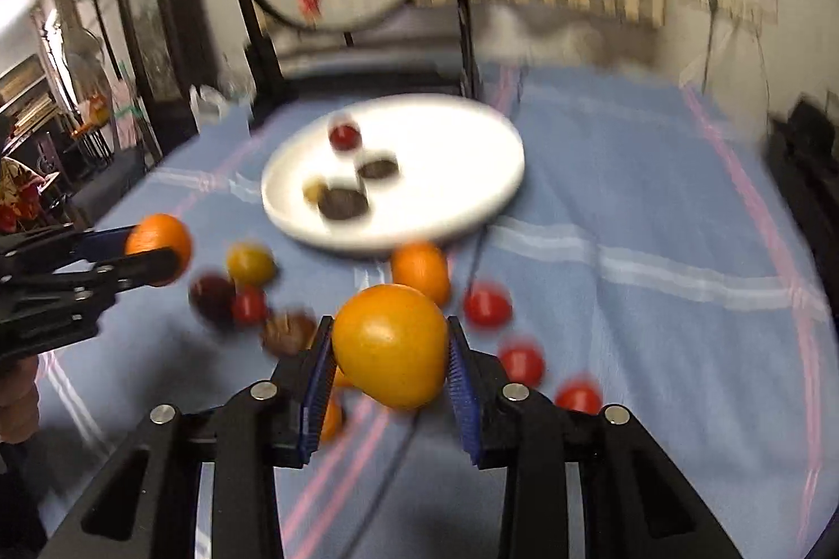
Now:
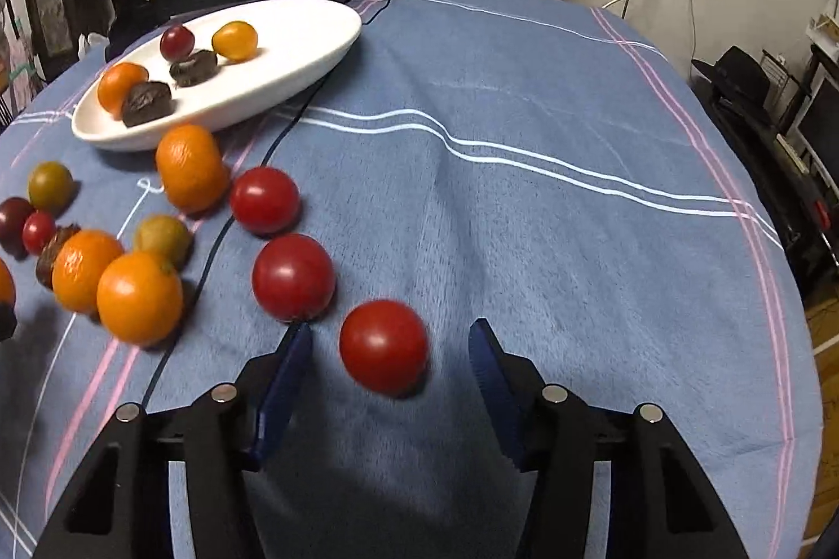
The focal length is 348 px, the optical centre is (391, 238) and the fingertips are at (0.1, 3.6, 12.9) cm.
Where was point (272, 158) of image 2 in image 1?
[478, 271]
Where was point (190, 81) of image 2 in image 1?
[376, 185]
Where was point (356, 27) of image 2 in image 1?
[522, 150]
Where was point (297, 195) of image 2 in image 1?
[510, 307]
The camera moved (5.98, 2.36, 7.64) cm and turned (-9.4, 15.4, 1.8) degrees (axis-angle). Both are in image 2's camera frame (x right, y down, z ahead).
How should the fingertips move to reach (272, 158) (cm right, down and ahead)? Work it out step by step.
Same point in image 1: (478, 271)
Lens distortion: too large to triangulate
Depth ≈ 18.2 cm
Right of the camera ≈ -6.6 cm
Down from the camera ≈ -4.4 cm
From the fingertips = (right, down, depth) - fingertips = (-6.6, -4.4, 18.2) - (0.1, 3.6, 12.9) = (-6.7, -8.0, 5.3) cm
Between the fingers? no
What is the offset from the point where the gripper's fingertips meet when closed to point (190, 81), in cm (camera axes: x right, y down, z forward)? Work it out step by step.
Same point in image 1: (376, 185)
Lens distortion: too large to triangulate
Depth ≈ 23.1 cm
Right of the camera ≈ -16.5 cm
Down from the camera ≈ -12.9 cm
From the fingertips = (right, down, depth) - fingertips = (-16.5, -12.9, 23.1) - (0.1, 3.6, 12.9) = (-16.6, -16.5, 10.2) cm
Between the fingers? no
